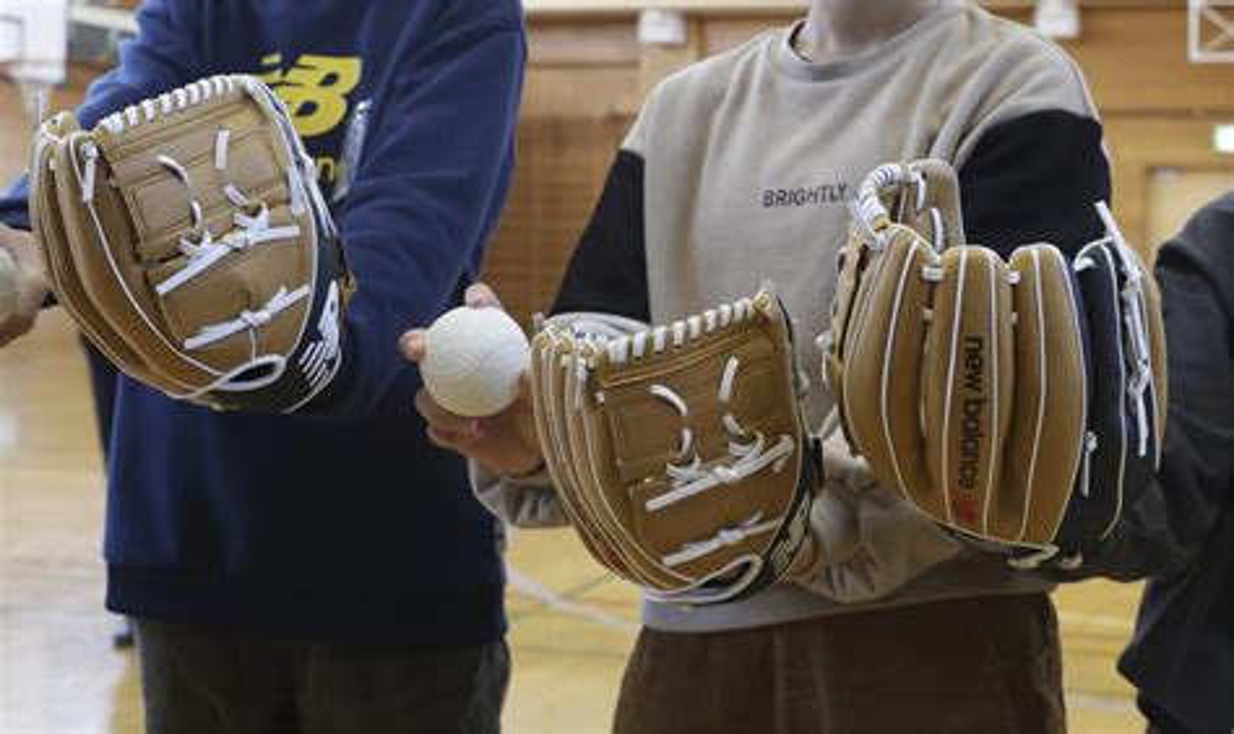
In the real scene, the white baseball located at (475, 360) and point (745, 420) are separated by 0.18 metres, point to point.
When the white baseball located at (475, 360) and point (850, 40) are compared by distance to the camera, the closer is the white baseball located at (475, 360).
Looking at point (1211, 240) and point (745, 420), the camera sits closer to point (745, 420).
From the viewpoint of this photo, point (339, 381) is 1.77 metres away.
